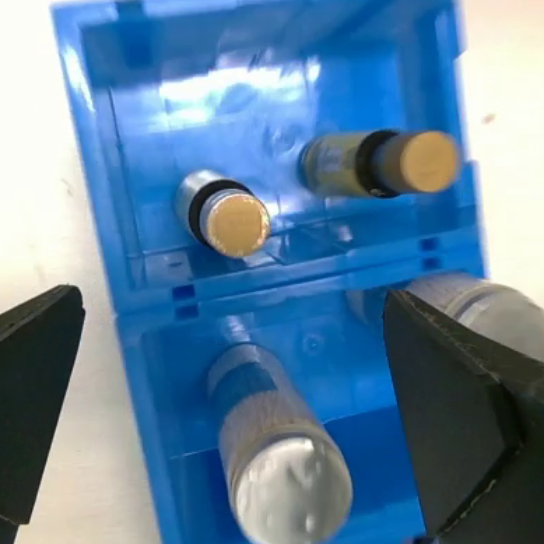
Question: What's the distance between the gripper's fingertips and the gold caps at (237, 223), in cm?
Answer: 9.0

